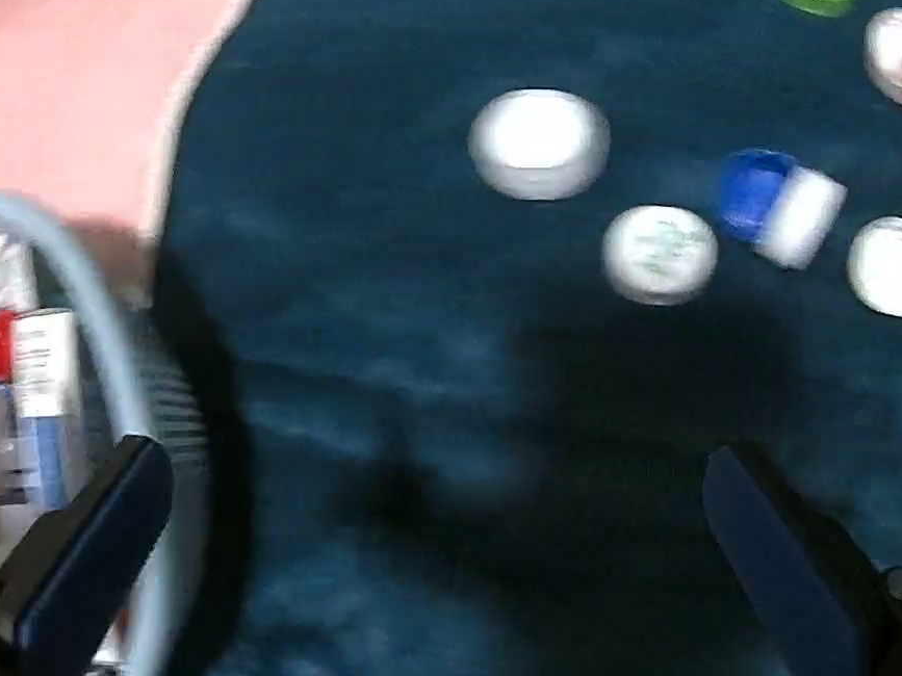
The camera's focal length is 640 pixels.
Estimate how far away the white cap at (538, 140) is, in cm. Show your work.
Physical size: about 3.9 cm
Edge pixels: (538, 89), (538, 200)
Apparent size = 200 - 89 = 111 px
Depth = focal length * physical size / apparent size = 640 * 3.9 / 111 = 22.5 cm
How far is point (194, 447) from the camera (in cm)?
23.9
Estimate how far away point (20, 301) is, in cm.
23.2
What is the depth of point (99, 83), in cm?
33.8
